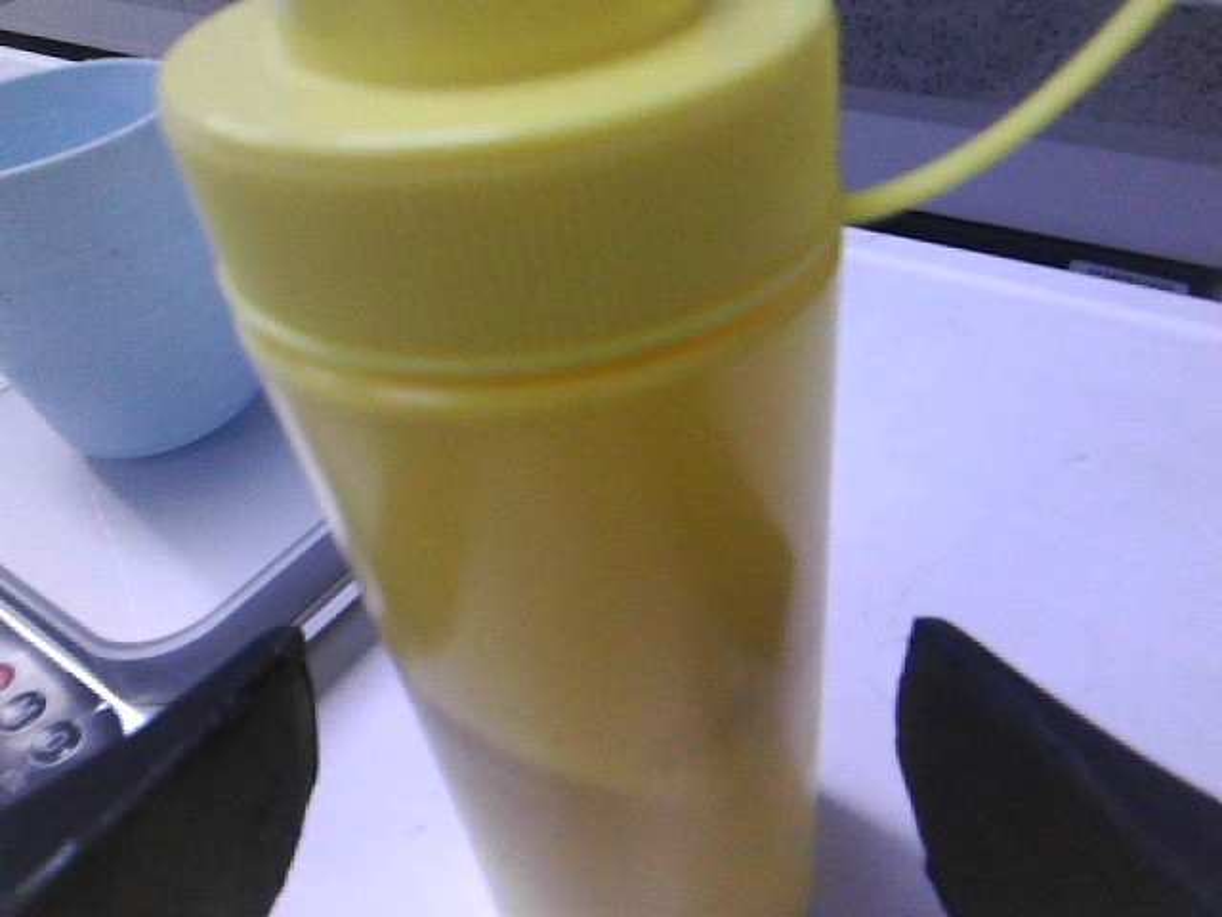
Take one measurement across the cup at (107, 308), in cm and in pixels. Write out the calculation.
Real span ≈ 10.3 cm
Edges: (34, 73), (153, 454)
Span in the image = √((153 − 34)² + (454 − 73)²) = 399 px
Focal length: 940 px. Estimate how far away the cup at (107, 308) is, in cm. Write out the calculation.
Distance = focal length × real span ÷ span in the image = 940 × 10.3 ÷ 399 = 24.3 cm
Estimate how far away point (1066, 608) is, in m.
0.229
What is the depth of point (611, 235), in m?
0.086
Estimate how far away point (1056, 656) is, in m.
0.219
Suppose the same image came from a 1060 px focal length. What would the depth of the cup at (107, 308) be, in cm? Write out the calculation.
Distance = focal length × real span ÷ span in the image = 1060 × 10.3 ÷ 399 = 27.4 cm
